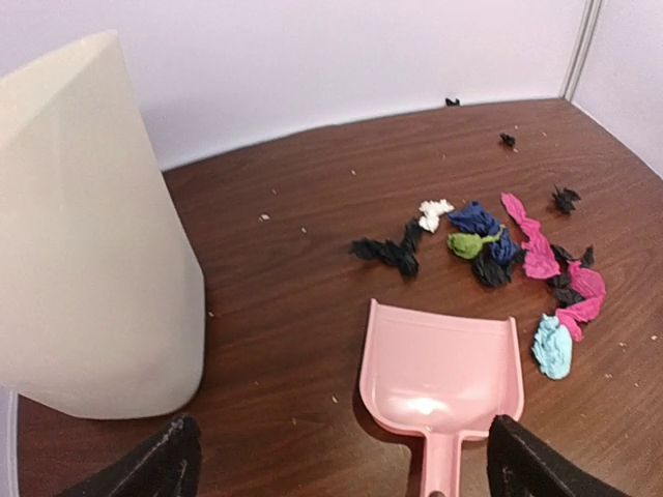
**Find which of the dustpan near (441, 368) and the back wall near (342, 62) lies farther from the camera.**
The back wall

